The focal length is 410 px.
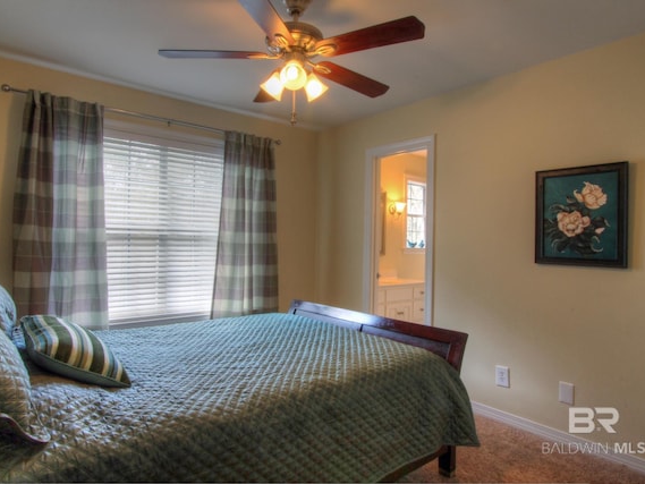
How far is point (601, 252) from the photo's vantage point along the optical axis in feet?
7.67

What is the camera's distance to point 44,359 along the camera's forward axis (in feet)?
4.63

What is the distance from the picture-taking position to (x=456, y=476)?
2085mm

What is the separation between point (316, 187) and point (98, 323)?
2353 millimetres

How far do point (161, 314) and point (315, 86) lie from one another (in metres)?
2.23

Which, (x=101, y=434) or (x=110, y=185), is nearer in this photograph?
(x=101, y=434)

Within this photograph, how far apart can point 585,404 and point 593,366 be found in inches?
9.3

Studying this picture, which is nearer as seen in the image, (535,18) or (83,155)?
(535,18)

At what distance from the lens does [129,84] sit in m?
3.06

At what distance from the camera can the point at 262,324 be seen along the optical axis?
8.25 feet

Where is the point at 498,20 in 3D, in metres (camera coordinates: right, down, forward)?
(0.91, -1.15, 2.11)

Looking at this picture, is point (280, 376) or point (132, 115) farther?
point (132, 115)

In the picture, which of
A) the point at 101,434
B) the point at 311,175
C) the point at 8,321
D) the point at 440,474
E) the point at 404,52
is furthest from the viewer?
the point at 311,175

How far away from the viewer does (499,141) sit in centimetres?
285

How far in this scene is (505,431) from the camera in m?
2.63

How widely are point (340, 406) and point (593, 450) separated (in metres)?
1.81

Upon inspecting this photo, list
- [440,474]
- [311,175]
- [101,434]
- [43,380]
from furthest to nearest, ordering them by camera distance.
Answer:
[311,175] → [440,474] → [43,380] → [101,434]

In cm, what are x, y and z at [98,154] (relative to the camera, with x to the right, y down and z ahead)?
(-158, -61, 286)

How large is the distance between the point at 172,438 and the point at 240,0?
1479 millimetres

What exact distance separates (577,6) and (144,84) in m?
2.81

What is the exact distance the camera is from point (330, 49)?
1.82 m

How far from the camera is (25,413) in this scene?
3.44ft

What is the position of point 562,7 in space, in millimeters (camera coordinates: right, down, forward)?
(1178, -1151, 1997)
